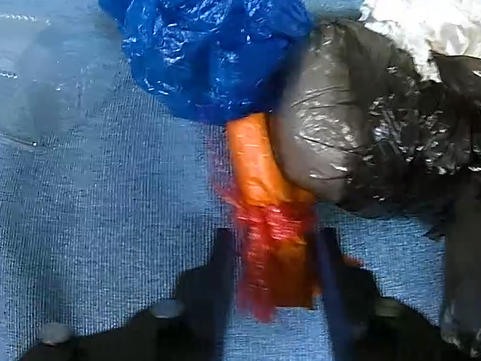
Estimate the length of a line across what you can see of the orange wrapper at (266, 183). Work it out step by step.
Actual size ≈ 6.5 cm
Endpoints: (256, 113), (286, 307)
Size in the image = √((286 − 256)² + (307 − 113)²) = 196 px
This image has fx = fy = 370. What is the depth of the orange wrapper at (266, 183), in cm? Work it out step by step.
Depth = focal length × actual size / size in the image = 370 × 6.5 / 196 = 12.3 cm
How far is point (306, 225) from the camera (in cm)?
11.8
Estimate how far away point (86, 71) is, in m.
0.16
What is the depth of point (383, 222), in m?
0.14
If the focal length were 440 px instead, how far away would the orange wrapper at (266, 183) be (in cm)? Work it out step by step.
Depth = focal length × actual size / size in the image = 440 × 6.5 / 196 = 14.6 cm
